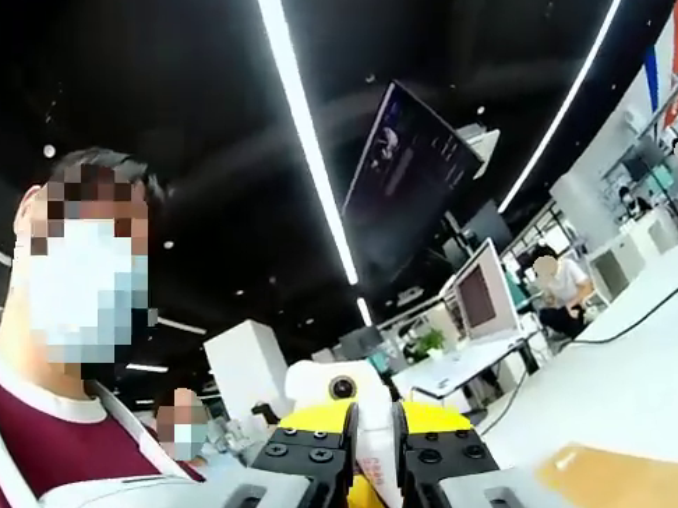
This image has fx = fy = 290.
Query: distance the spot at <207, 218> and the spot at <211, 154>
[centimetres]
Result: They're about 84.7 cm apart.
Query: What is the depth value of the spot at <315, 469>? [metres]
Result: It's about 0.061 m away.
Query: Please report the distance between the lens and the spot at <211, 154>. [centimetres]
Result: The camera is 247.5 cm from the spot at <211, 154>.
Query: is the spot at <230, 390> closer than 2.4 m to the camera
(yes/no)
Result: No
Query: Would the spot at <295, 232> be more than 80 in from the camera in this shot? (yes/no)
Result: Yes
